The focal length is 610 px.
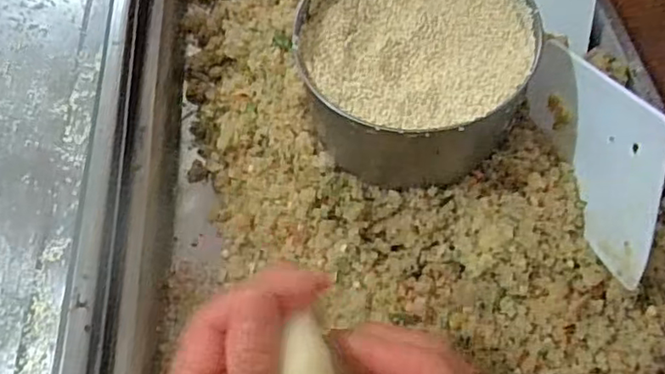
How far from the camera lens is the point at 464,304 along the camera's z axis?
36.1 cm

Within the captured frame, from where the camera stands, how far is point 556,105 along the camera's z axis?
0.38 metres

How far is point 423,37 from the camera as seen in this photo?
1.220 feet

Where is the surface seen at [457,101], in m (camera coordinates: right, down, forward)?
(0.070, -0.048, 0.340)

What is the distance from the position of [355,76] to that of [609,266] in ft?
0.59

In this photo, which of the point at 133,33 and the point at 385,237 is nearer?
the point at 385,237

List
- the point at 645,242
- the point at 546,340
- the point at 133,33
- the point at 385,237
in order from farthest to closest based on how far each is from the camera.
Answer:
the point at 133,33 → the point at 385,237 → the point at 546,340 → the point at 645,242

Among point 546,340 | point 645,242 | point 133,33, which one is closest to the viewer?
point 645,242

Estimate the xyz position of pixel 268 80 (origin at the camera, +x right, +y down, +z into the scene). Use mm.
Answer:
(-49, -82, 463)

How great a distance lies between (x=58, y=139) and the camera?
1.397ft

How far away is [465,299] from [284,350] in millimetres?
167

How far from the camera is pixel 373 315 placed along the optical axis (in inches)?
14.48

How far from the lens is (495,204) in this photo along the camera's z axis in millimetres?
375

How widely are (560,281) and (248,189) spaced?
0.715 ft

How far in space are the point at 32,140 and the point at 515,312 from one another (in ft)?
1.13

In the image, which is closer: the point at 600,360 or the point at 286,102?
the point at 600,360

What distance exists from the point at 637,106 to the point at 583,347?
13.5 cm

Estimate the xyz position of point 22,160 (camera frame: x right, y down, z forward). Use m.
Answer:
(-0.215, -0.018, 0.417)

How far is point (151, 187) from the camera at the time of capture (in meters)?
0.41

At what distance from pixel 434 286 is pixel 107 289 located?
0.20m

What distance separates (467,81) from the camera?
347mm

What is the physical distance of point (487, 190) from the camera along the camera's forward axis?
376 mm
